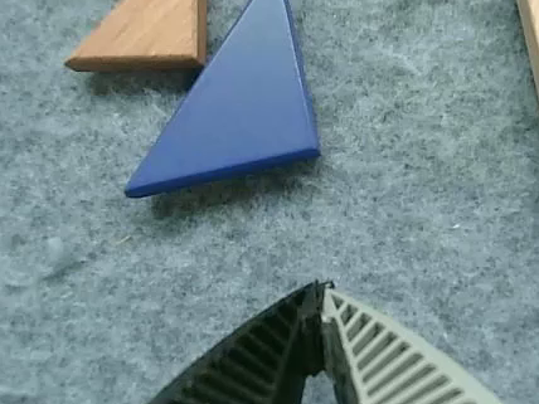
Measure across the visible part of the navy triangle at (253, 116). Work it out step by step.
Real span ≈ 3.4 cm
Opposite edges: (196, 78), (313, 157)
Span in the image = √((313 − 196)² + (157 − 78)²) = 141 px
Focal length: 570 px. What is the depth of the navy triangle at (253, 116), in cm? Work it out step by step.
Depth = focal length × real span / span in the image = 570 × 3.4 / 141 = 13.7 cm
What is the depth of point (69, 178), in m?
0.147
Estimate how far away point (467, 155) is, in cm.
13.6
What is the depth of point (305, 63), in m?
0.142
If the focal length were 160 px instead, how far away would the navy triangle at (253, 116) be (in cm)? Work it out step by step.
Depth = focal length × real span / span in the image = 160 × 3.4 / 141 = 3.9 cm
